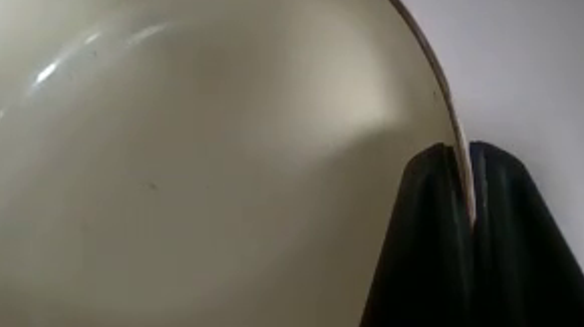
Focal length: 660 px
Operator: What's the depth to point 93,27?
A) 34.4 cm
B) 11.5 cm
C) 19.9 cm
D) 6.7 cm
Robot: C) 19.9 cm
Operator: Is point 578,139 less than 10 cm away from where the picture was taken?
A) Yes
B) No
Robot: B) No
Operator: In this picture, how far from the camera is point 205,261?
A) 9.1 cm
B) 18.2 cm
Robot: B) 18.2 cm
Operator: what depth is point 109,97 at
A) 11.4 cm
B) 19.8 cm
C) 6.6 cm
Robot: B) 19.8 cm
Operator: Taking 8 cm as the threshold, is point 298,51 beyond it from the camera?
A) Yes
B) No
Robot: A) Yes
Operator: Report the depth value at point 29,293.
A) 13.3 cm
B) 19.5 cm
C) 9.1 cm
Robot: B) 19.5 cm
